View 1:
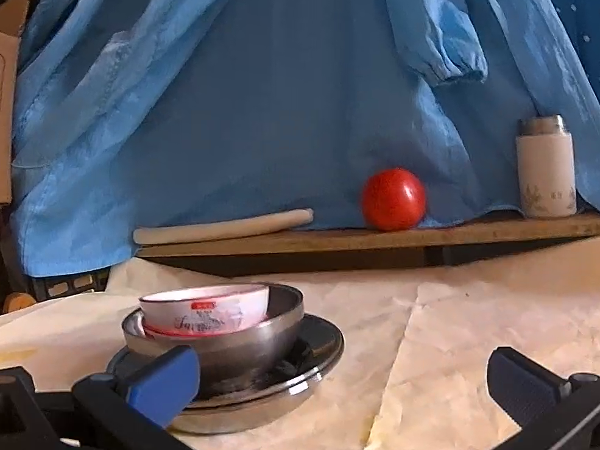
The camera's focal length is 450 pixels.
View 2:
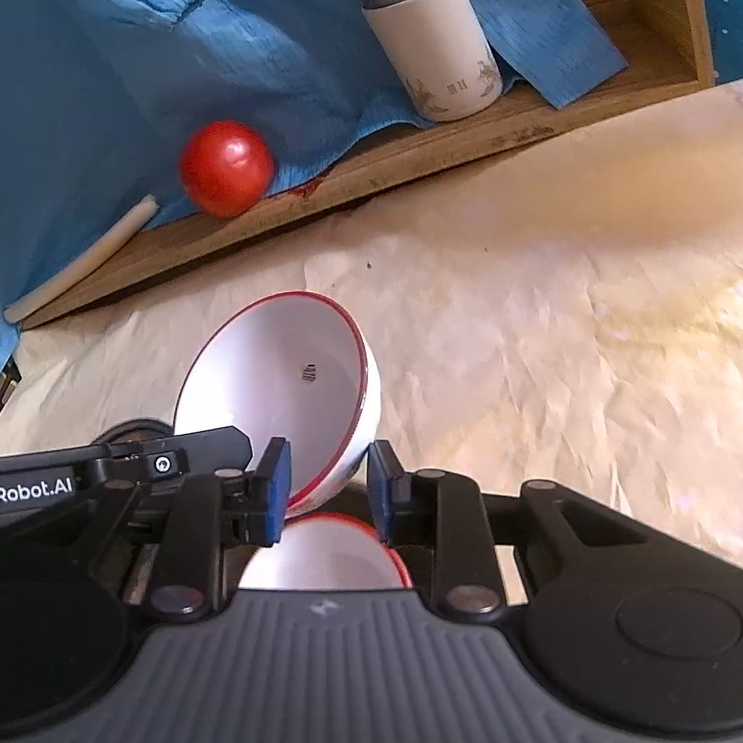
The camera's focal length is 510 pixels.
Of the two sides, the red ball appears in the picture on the left.
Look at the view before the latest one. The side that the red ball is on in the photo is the right.
